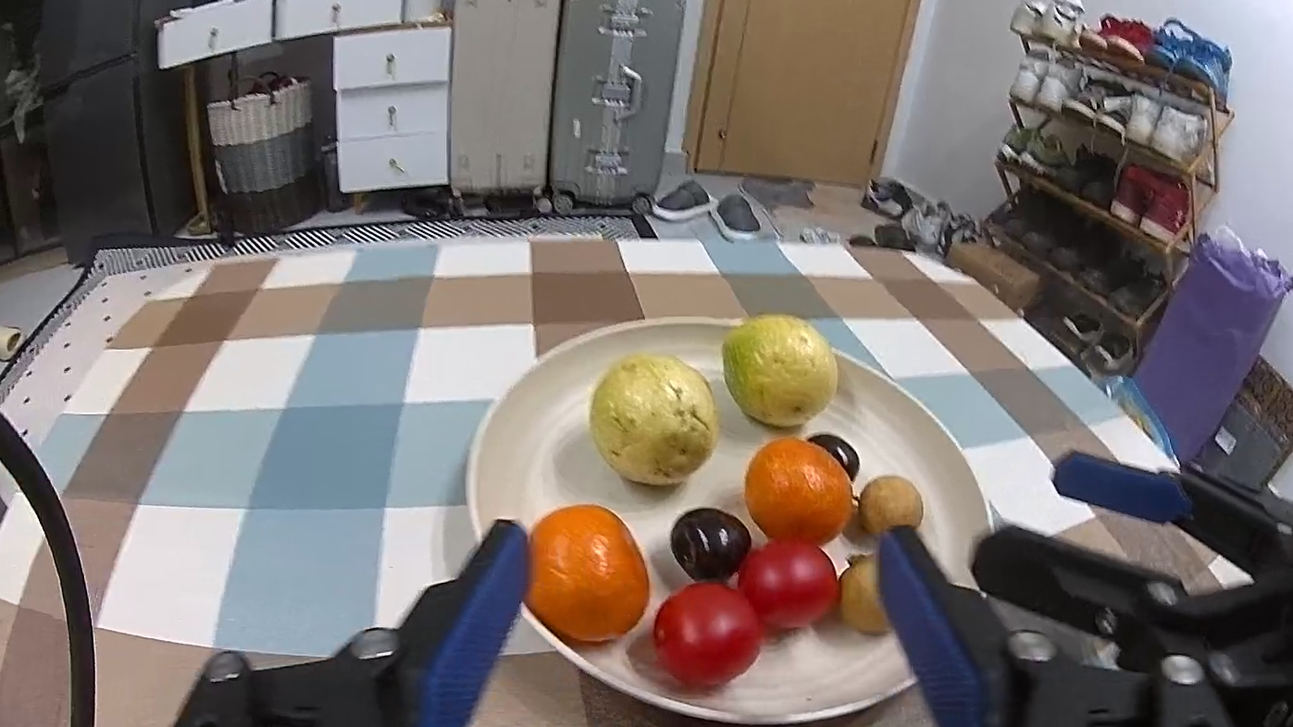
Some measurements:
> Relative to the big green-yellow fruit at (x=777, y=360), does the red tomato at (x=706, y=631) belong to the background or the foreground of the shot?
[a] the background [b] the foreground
[b] the foreground
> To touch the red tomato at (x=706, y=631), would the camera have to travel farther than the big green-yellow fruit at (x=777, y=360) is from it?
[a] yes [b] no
[b] no
